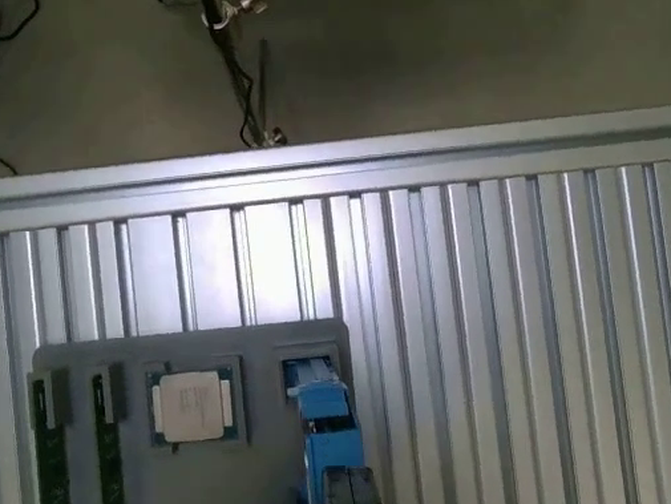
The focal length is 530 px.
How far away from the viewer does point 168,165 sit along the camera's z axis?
0.349 metres

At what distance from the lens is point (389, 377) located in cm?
34.7

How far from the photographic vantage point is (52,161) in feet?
3.879

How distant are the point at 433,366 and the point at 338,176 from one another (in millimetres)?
143

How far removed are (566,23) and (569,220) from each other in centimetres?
113.0

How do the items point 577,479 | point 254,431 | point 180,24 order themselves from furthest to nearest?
point 180,24
point 577,479
point 254,431

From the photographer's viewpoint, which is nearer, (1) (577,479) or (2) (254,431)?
(2) (254,431)

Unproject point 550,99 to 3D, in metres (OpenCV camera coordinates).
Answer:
(0.503, -0.357, 1.269)

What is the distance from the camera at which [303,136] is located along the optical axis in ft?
4.011

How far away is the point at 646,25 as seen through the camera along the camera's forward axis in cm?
130.4

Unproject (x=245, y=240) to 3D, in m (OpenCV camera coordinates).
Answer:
(-0.061, -0.008, 0.352)

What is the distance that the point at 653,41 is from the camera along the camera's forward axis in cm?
130.0

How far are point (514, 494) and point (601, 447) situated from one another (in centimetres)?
6.6

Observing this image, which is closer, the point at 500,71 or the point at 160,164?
the point at 160,164

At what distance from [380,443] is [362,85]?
3.401 feet

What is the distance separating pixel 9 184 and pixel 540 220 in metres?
0.361

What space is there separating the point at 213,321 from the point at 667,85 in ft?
4.438

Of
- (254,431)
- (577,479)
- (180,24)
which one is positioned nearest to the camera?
(254,431)

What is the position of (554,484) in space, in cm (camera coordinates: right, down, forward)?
(14.6, 15.5, 34.7)

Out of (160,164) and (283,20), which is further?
(283,20)

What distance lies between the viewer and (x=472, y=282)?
1.173 feet

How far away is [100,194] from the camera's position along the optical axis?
34.8 cm

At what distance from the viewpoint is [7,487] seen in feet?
1.066
